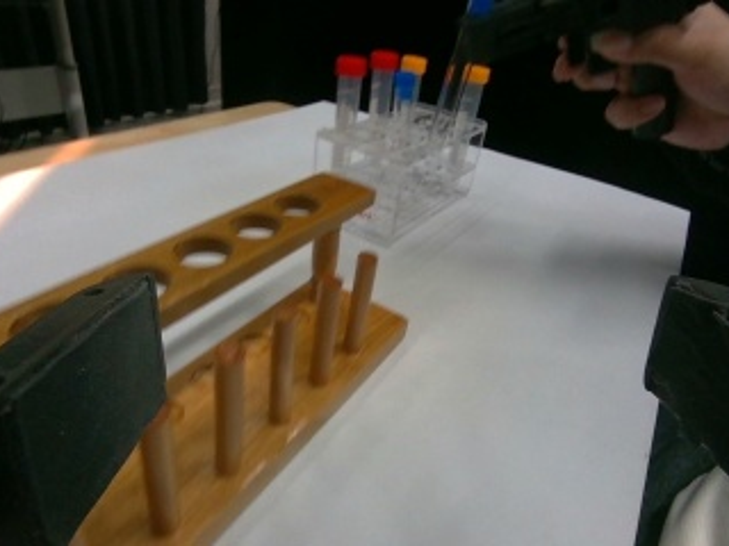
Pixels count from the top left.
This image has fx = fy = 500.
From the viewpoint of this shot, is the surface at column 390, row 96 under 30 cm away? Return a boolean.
False
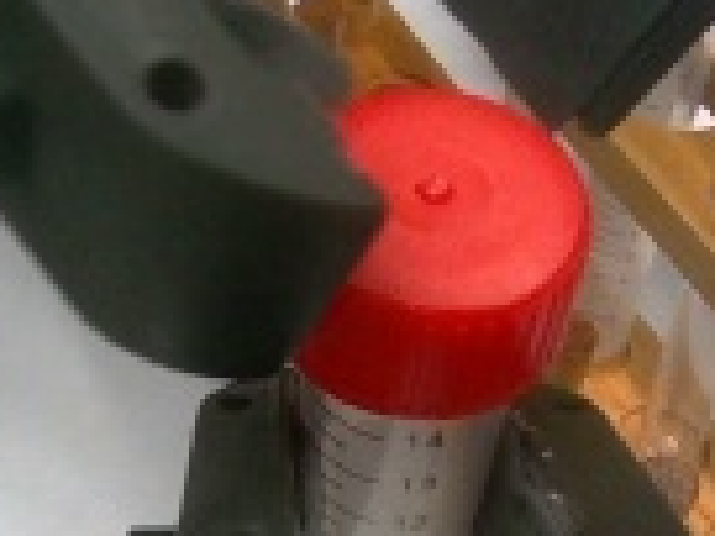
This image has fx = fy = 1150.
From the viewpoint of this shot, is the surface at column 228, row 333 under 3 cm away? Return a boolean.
False
